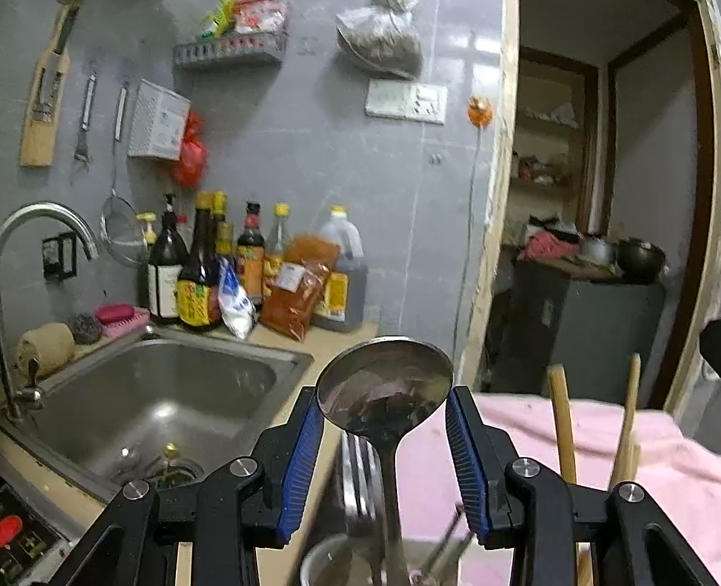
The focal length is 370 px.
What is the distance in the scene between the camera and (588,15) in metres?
1.212

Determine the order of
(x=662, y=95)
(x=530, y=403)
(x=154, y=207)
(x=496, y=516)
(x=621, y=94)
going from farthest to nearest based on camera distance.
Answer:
1. (x=621, y=94)
2. (x=662, y=95)
3. (x=154, y=207)
4. (x=530, y=403)
5. (x=496, y=516)

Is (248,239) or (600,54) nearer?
(248,239)

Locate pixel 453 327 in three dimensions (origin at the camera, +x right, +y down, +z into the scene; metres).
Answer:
(0.213, 0.079, 0.830)

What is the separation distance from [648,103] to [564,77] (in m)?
0.698

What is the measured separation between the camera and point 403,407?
11.1 centimetres

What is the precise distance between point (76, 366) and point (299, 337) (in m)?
0.421

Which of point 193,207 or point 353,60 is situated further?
point 193,207

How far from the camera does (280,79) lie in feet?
2.470

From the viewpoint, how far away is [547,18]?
4.640ft

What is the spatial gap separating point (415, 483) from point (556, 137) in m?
2.207

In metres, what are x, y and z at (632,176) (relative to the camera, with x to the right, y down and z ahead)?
(1.323, -0.584, 1.392)

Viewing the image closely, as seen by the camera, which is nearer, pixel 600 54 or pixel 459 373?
pixel 459 373

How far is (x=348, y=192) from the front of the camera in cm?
79.0

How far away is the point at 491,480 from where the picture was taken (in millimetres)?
72

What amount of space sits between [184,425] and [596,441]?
2.215 ft

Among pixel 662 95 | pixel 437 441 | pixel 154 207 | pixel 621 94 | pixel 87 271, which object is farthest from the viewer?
pixel 621 94

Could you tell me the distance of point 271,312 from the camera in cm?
72.7

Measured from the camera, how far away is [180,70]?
0.703 metres

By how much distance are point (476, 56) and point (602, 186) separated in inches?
58.63

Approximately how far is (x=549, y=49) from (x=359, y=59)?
175.9 cm

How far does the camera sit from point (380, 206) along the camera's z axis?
0.788 meters

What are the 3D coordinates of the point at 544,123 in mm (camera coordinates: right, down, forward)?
(1071, -1012, 1822)
